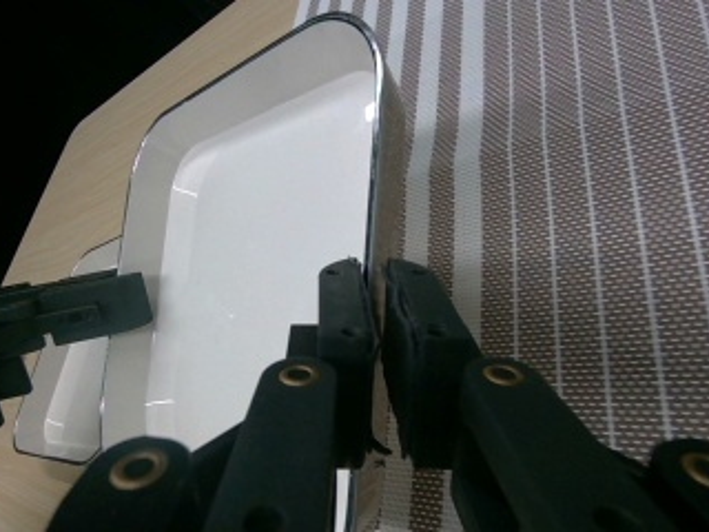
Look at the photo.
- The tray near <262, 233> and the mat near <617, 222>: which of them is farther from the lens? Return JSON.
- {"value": "tray"}
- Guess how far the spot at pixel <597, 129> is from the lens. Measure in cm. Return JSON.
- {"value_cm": 17.2}
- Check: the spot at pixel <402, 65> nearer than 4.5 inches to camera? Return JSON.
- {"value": false}
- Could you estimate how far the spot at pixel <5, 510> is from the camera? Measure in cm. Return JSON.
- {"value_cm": 33.9}
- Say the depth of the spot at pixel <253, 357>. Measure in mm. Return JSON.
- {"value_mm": 168}
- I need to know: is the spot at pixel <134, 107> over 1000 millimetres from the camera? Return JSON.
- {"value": false}
